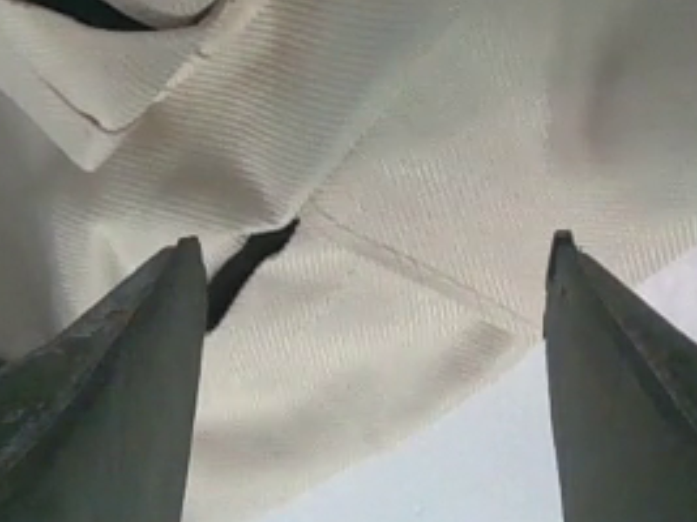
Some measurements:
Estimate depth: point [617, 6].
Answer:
Depth: 0.157 meters.
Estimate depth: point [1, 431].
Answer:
Depth: 0.088 meters.
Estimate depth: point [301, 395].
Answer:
Depth: 0.220 meters.
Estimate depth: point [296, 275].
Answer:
Depth: 0.199 meters.
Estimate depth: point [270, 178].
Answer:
Depth: 0.176 meters.
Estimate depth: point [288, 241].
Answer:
Depth: 0.193 meters.
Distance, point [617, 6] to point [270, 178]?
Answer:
About 0.059 meters apart.
